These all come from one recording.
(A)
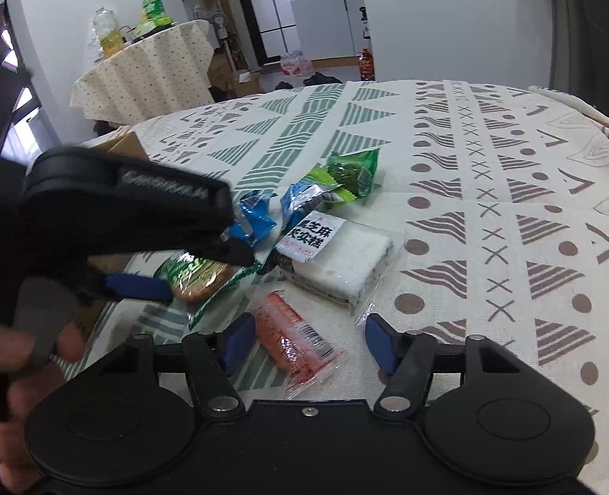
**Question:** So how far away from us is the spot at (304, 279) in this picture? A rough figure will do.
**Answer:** about 172 mm

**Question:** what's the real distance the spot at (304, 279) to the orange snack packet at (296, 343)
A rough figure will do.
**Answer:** about 41 mm

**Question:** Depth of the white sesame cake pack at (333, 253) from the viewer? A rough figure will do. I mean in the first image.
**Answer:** about 168 mm

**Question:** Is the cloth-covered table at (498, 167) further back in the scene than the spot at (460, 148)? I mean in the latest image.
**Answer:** no

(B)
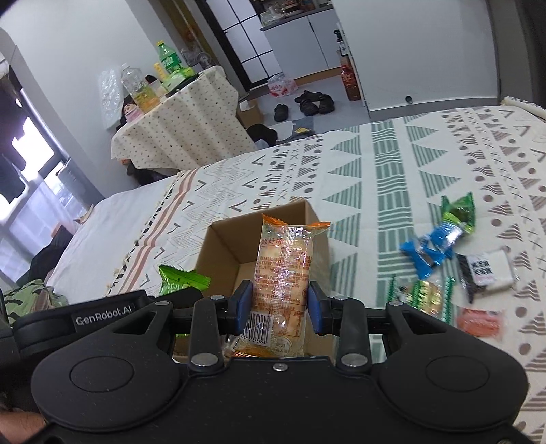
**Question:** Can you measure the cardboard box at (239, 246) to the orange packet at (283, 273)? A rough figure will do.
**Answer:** about 258 mm

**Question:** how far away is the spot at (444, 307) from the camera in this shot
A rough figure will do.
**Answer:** about 222 mm

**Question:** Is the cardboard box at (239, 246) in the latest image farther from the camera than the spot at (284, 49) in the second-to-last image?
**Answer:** no

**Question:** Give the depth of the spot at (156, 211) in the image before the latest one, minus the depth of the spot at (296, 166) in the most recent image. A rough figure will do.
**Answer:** -479 mm

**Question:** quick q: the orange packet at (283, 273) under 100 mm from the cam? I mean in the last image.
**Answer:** no

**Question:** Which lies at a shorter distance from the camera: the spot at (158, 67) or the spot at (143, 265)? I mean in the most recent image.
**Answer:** the spot at (143, 265)

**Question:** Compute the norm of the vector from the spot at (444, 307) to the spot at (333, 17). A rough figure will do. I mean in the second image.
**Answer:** about 2564 mm

